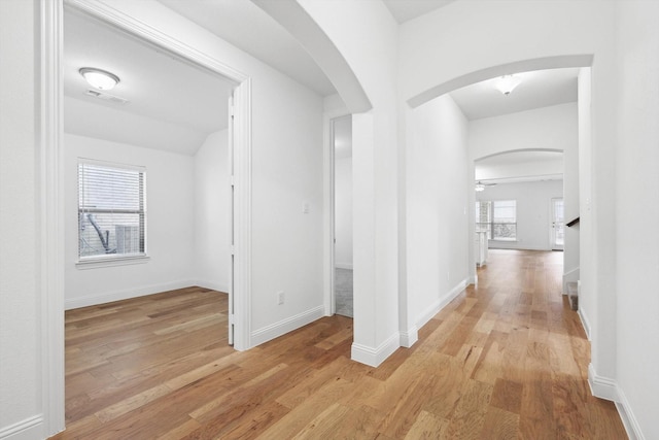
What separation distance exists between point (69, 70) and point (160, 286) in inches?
123

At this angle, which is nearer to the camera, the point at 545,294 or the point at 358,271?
the point at 358,271

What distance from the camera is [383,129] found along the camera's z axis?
7.69ft

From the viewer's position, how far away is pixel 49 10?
144 cm

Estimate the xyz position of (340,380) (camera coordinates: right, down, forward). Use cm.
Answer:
(7, 109, 201)

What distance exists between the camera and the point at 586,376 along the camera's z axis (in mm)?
2025

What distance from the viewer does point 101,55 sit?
259 cm

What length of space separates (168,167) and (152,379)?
3.71 m

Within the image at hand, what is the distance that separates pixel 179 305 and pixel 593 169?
4.46 meters

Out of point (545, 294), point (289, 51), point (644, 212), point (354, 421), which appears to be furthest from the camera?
point (545, 294)

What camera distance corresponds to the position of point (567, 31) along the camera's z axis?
190 cm

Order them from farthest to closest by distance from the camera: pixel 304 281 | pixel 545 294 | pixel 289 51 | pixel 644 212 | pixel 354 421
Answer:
pixel 545 294
pixel 304 281
pixel 289 51
pixel 354 421
pixel 644 212

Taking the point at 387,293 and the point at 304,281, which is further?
the point at 304,281

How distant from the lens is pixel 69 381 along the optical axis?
204 cm

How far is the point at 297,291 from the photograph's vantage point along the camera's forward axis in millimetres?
3115

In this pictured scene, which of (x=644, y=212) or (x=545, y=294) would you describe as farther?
(x=545, y=294)

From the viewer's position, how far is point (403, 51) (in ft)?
8.40

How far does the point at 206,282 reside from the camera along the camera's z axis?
16.2 feet

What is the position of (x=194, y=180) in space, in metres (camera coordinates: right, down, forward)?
(-2.36, -0.68, 5.15)

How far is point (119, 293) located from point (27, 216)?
343 cm

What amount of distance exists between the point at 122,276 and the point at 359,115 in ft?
13.6

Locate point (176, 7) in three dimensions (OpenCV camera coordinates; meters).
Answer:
(-1.08, -1.50, 2.09)

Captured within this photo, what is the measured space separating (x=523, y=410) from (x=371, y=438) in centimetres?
92
